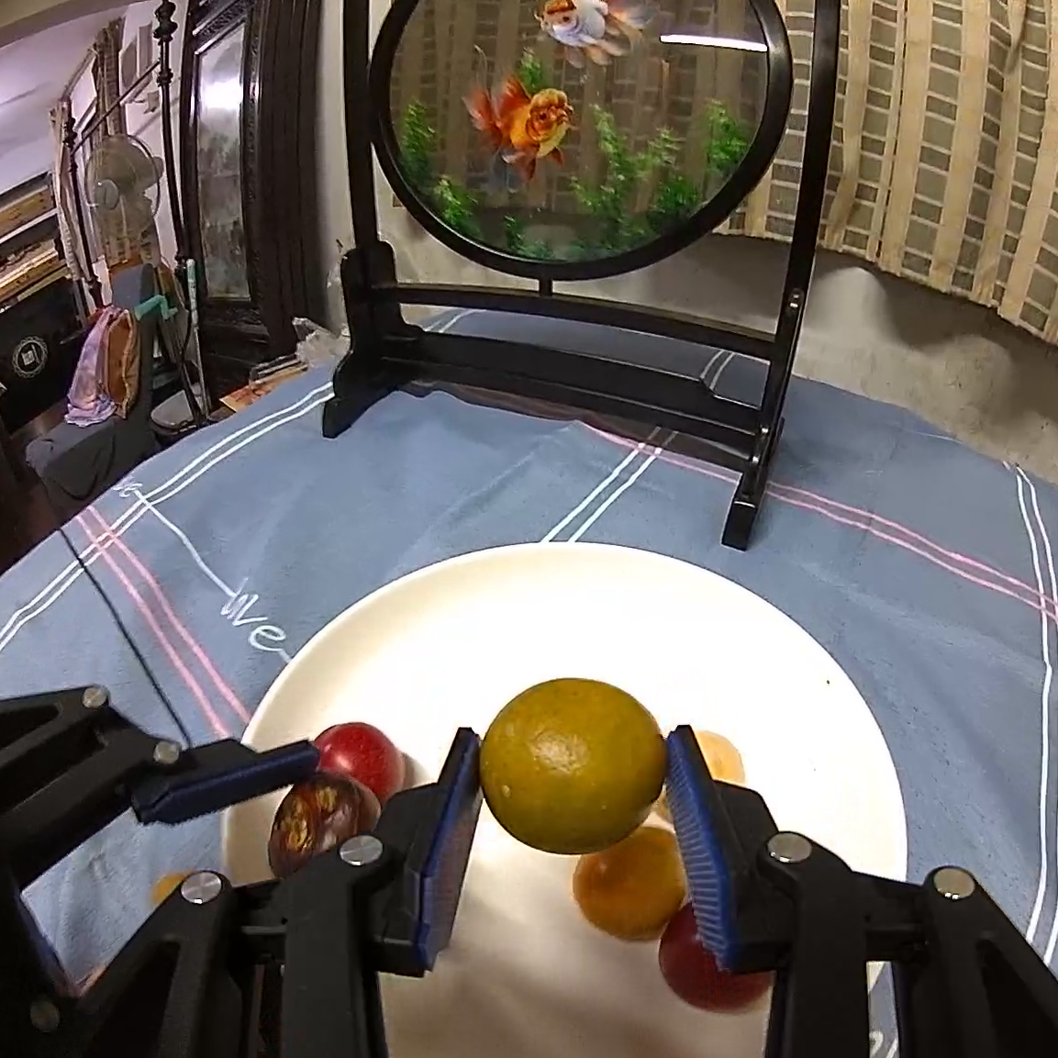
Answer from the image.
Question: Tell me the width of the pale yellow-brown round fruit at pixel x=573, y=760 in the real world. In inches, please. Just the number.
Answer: 1.5

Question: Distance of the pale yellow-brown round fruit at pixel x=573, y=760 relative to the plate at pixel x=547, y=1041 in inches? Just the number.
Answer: 4.9

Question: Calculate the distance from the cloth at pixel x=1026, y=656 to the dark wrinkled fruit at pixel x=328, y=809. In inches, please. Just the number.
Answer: 13.5

